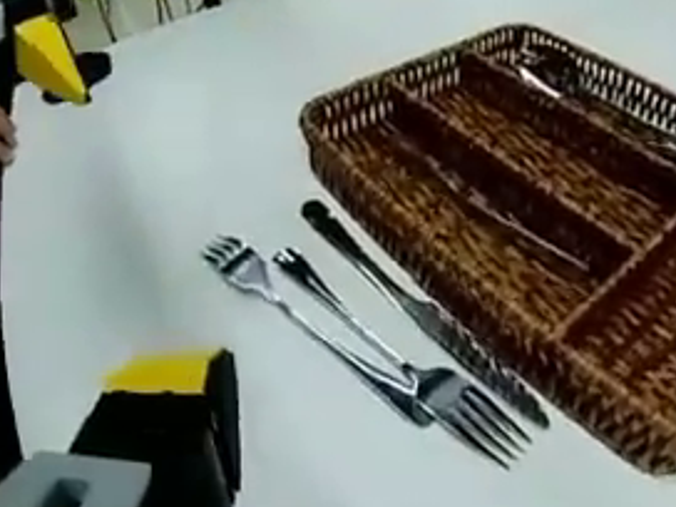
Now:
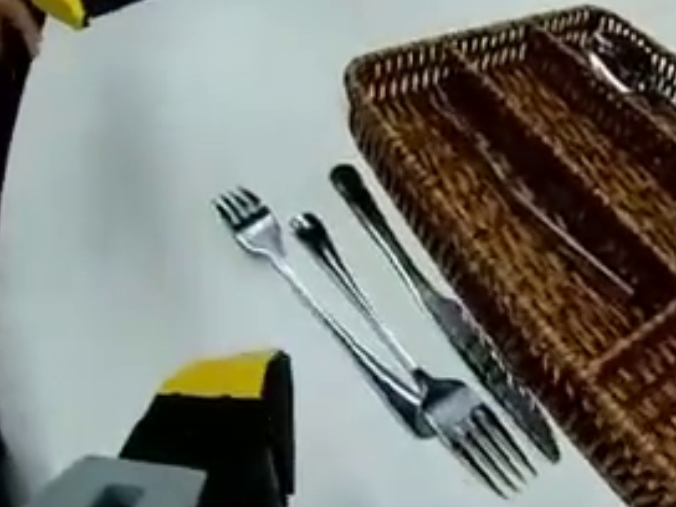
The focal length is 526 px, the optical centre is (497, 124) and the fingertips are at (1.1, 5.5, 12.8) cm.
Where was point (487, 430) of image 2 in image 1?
[479, 408]
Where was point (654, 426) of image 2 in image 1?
[631, 382]
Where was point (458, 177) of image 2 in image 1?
[415, 195]
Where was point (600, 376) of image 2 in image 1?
[567, 339]
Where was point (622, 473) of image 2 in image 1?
[608, 425]
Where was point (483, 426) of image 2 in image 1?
[475, 405]
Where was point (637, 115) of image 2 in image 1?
[569, 113]
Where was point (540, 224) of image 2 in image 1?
[496, 223]
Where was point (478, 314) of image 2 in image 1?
[452, 309]
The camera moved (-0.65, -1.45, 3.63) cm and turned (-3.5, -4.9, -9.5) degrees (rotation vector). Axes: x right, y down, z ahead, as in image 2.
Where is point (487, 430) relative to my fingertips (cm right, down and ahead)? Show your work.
In image 1: (479, 408)
Lens distortion: too large to triangulate
Depth ≈ 22.5 cm
Right of the camera ≈ -0.5 cm
Down from the camera ≈ 14.9 cm
From the fingertips = (right, down, depth) − fingertips = (-0.5, 14.9, 22.5) − (1.1, 5.5, 12.8) = (-1.6, 9.4, 9.7) cm
If I closed now, would that point be between the fingertips? no
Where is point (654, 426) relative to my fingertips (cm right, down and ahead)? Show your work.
In image 1: (631, 382)
Lens distortion: too large to triangulate
Depth ≈ 22.9 cm
Right of the camera ≈ 8.1 cm
Down from the camera ≈ 15.5 cm
From the fingertips = (right, down, depth) − fingertips = (8.1, 15.5, 22.9) − (1.1, 5.5, 12.8) = (7.0, 10.0, 10.1) cm
If I closed now, would that point be between the fingertips? no
